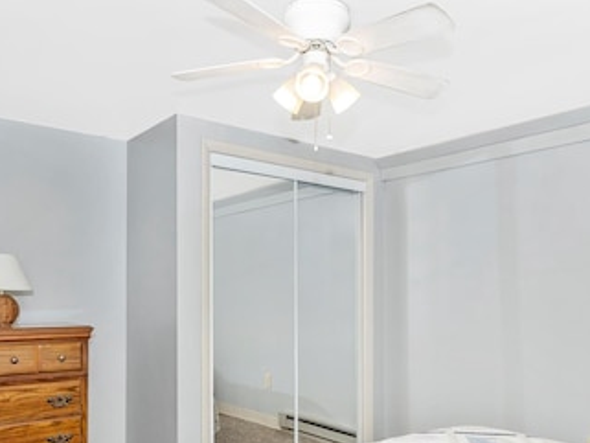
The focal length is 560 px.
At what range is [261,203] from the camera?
12.2ft

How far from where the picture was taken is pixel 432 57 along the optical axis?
2.59 metres

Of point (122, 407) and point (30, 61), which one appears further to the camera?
point (122, 407)

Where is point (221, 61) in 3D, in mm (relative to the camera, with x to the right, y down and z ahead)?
(-324, -696, 2673)

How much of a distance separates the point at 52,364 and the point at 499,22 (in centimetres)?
277

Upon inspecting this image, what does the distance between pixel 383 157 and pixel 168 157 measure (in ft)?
5.55

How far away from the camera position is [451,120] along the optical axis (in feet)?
11.3

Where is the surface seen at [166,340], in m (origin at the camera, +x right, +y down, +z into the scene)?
(-0.77, 0.73, 3.33)

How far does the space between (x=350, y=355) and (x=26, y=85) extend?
8.64 ft

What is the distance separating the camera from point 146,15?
2.30m

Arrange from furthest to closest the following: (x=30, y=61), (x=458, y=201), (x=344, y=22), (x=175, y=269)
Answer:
1. (x=458, y=201)
2. (x=175, y=269)
3. (x=30, y=61)
4. (x=344, y=22)

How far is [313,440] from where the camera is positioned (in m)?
3.71

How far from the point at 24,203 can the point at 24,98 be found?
0.68m

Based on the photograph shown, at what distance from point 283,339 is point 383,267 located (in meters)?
1.11

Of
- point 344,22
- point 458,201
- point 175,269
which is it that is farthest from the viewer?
point 458,201

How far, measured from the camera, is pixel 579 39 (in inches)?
94.5

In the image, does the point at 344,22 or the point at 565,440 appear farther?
the point at 565,440

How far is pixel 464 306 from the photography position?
3.72 metres

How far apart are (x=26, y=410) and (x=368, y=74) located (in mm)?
2457

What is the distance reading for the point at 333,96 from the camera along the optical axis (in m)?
2.17

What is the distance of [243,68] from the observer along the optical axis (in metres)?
2.07

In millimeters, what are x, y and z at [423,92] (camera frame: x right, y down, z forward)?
(499, -478, 2231)

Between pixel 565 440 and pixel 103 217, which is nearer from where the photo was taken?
pixel 565 440
